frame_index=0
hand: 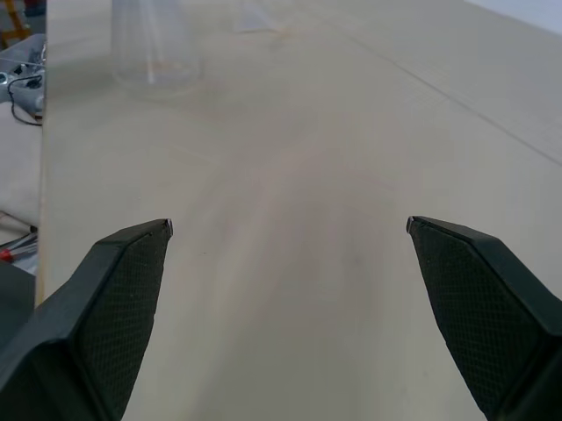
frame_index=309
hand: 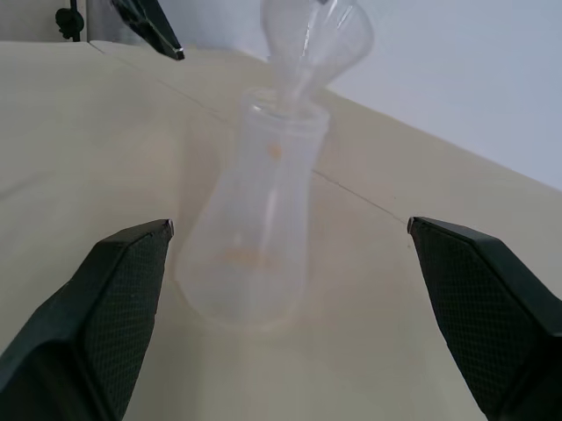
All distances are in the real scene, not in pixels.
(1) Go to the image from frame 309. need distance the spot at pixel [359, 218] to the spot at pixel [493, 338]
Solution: 26.1 centimetres.
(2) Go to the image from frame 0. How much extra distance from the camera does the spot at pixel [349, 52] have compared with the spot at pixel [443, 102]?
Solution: 6.3 centimetres.
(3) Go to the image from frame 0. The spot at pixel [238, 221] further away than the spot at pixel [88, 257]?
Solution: Yes.
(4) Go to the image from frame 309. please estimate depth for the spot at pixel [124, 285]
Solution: 6.8 centimetres.
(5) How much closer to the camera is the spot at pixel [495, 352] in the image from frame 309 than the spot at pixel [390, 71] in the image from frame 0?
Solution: 33.9 centimetres.
